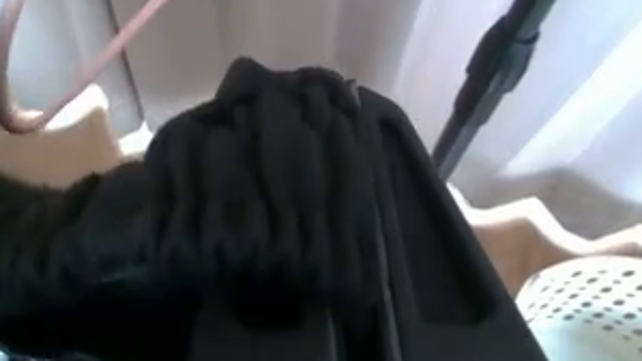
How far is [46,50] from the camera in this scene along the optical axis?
111.8 centimetres

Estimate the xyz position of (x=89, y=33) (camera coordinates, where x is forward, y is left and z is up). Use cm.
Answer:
(95.3, 32.8, 20.7)

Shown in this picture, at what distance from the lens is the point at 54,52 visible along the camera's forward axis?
1.128 metres

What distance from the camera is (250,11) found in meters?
0.917

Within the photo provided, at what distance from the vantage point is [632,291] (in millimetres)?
1021

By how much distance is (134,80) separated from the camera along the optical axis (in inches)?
43.02

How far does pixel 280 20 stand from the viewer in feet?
3.051

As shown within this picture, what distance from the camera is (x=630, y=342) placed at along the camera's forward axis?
3.762 feet

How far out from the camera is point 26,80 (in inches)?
47.68

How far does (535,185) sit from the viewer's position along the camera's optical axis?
123.1 centimetres
